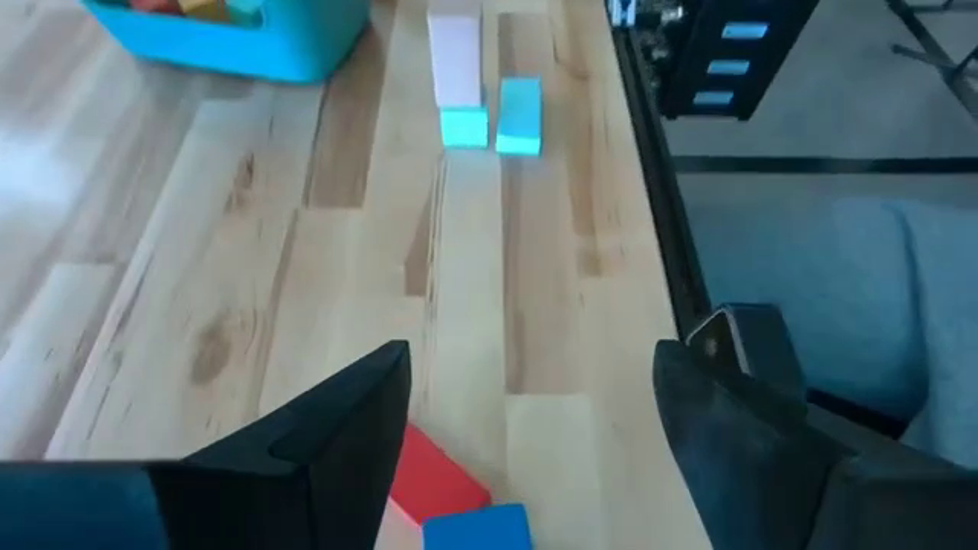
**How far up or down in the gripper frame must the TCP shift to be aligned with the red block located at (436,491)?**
10.5 cm down

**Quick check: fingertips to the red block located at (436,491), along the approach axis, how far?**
7.4 cm

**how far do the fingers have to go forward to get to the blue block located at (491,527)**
1.1 cm

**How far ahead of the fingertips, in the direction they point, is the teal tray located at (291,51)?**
27.4 cm

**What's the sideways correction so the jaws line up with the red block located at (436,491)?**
3.5 cm to the left

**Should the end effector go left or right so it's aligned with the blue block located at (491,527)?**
left

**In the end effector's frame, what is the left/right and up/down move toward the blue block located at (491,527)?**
1.0 cm to the left; 5.9 cm down

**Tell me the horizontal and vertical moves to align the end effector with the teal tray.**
14.9 cm to the left; 8.7 cm up

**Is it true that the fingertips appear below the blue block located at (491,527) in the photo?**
no

